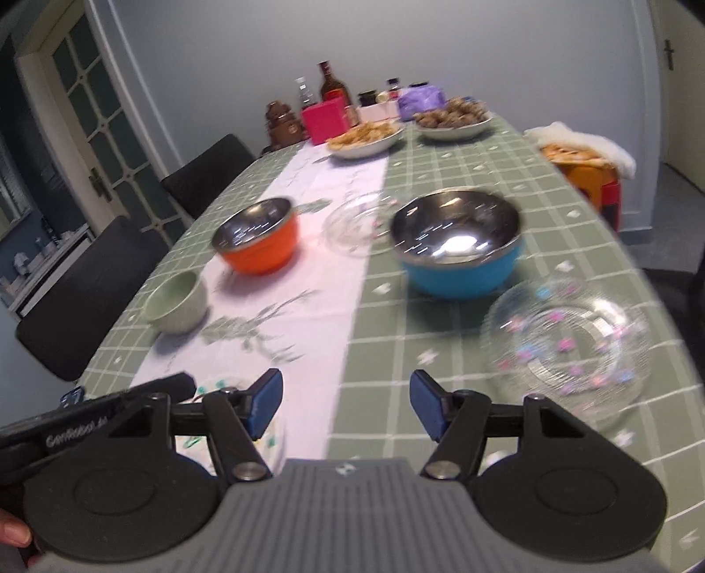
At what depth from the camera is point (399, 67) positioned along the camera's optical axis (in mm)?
929

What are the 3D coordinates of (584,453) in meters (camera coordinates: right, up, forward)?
(0.051, -0.034, 0.051)

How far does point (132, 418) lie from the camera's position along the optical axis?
7.0cm

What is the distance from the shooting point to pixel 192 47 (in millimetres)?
915

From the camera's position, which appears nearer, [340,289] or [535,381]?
[535,381]

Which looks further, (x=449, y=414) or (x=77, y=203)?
(x=77, y=203)

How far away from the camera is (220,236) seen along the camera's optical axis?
0.444m

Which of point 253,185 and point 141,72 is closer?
point 253,185

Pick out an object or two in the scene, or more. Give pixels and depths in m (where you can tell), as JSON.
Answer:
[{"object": "pale green bowl", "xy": [179, 301]}, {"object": "blue bowl", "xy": [458, 246], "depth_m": 0.308}, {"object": "pink box", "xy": [329, 119], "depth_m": 0.882}, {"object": "orange bowl", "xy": [257, 241], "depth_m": 0.384}, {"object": "cloth", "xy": [588, 143], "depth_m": 0.730}]

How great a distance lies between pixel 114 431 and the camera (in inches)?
2.43

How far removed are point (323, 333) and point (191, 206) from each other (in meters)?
0.699

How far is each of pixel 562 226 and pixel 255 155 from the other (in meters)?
1.201

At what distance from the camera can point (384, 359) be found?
0.282 metres

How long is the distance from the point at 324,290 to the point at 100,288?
0.557 meters

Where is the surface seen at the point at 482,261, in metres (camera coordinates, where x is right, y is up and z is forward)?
(0.103, 0.028, 0.237)

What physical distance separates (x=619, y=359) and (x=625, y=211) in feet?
4.797

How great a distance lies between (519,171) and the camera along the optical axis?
458 mm

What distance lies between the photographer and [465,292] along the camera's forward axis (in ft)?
0.893
